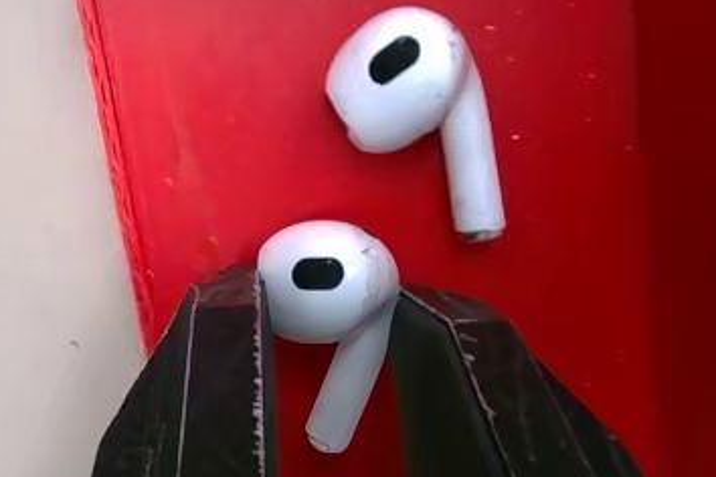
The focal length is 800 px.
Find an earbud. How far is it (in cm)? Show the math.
Location: (401, 77)
Edge pixels: (371, 18), (481, 239)
Size in pixels = sqrt((481 - 371)^2 + (239 - 18)^2) = 247 px
Real size ≈ 3.1 cm
Depth = focal length * real size / size in pixels = 800 * 3.1 / 247 = 10.0 cm
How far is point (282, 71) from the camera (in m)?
0.104
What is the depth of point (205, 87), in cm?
10.4
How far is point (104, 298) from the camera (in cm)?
11.1
